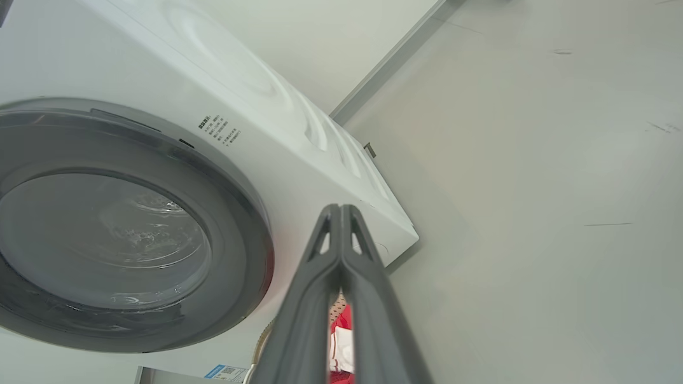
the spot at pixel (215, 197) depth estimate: 40.1 centimeters
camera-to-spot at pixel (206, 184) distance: 38.3 centimeters
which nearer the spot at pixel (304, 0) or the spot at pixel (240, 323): the spot at pixel (240, 323)
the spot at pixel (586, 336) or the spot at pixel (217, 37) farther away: the spot at pixel (217, 37)
